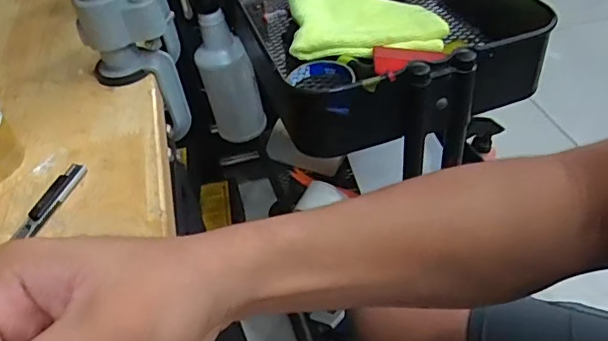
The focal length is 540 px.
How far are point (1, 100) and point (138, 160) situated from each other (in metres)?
0.166

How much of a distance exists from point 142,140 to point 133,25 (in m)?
0.099

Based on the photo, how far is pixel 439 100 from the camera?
0.550 metres

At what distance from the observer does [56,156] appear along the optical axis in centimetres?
38.0

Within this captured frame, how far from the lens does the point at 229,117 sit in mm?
906

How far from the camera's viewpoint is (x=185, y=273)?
215 mm

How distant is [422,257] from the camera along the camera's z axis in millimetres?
296

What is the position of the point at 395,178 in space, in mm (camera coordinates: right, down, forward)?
(140, 12, 826)

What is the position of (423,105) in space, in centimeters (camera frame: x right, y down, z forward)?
(12.1, -6.6, 55.1)

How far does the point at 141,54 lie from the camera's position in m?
0.434

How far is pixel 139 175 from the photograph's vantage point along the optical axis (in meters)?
0.354

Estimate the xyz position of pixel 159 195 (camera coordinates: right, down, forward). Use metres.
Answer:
(-0.092, 0.016, 0.339)

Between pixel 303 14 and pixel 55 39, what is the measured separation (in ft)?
1.032

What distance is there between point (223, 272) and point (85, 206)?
0.152 meters

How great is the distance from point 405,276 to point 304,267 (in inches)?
2.55

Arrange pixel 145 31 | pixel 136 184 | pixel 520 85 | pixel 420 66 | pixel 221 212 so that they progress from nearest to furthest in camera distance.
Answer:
pixel 136 184 < pixel 145 31 < pixel 420 66 < pixel 520 85 < pixel 221 212

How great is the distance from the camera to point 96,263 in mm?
203

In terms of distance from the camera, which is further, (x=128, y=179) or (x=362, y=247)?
(x=128, y=179)

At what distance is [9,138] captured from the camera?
382 mm

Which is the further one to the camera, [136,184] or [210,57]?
[210,57]

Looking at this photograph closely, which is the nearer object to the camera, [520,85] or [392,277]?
[392,277]

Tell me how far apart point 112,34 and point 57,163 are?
0.112 m

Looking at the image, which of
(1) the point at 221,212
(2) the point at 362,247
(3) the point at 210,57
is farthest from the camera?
(1) the point at 221,212
